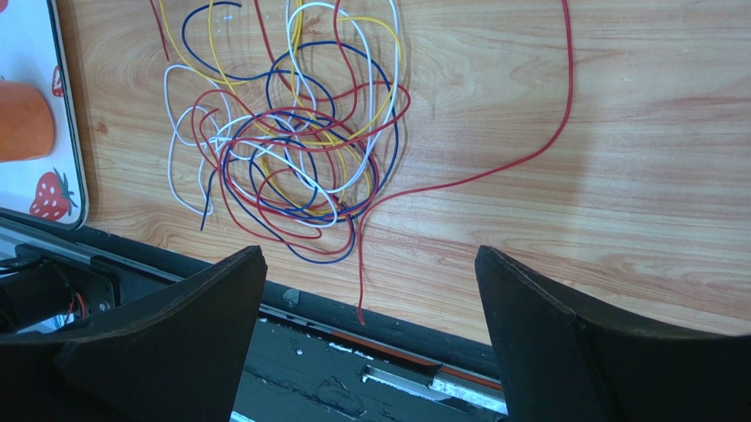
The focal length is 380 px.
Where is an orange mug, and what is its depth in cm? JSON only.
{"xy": [27, 126], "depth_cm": 38.4}
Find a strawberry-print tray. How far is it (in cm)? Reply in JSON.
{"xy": [43, 182], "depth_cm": 44.0}
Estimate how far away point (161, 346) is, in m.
0.08
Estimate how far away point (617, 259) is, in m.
0.21
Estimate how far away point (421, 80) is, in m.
0.24
